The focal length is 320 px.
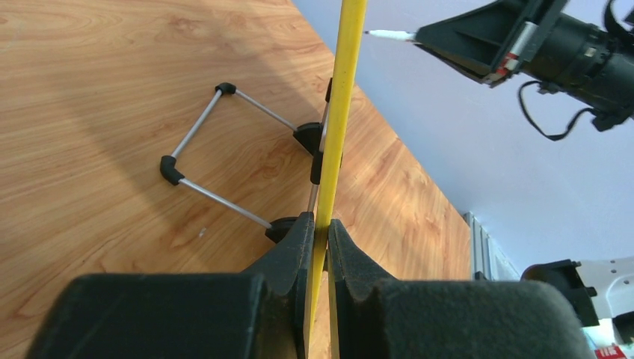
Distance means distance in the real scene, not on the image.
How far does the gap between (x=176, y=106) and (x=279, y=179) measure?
120mm

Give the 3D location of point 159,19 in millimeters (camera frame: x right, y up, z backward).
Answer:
(-174, 175, -341)

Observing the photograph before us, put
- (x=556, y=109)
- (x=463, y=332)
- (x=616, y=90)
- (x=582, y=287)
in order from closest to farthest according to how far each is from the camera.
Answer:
(x=463, y=332) < (x=616, y=90) < (x=582, y=287) < (x=556, y=109)

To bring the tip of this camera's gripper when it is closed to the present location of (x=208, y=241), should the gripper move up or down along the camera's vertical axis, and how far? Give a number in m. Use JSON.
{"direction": "down", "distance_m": 0.027}

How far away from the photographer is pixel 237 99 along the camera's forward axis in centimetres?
36.3

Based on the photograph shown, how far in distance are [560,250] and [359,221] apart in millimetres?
601

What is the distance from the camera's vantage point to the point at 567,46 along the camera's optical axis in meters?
0.279

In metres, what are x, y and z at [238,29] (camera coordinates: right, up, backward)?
(-0.117, 0.214, -0.448)

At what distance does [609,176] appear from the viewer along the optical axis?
636 millimetres

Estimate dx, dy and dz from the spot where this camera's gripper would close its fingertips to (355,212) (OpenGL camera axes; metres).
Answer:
(0.043, -0.019, -0.268)

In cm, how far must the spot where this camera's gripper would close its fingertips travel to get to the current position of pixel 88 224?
15.0

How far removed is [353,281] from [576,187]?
2.589 ft

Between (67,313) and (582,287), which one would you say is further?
(582,287)

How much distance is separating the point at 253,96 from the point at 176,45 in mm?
96

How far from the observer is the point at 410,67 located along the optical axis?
2.276ft

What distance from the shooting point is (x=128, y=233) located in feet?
0.685

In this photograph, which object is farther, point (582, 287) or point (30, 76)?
point (582, 287)

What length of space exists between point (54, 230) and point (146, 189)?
2.41 inches

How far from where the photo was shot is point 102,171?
21.7cm

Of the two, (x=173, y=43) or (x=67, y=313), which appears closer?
(x=67, y=313)

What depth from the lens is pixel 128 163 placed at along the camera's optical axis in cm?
23.3

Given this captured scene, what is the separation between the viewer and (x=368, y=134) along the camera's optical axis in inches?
22.69

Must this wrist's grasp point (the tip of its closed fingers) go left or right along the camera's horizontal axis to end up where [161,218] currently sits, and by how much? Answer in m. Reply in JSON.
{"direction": "left", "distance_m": 0.115}

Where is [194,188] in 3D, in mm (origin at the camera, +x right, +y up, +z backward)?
(-104, -5, -261)

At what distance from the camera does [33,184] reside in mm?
186

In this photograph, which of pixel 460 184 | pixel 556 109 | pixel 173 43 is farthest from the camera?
pixel 460 184

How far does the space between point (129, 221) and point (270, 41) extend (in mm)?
376
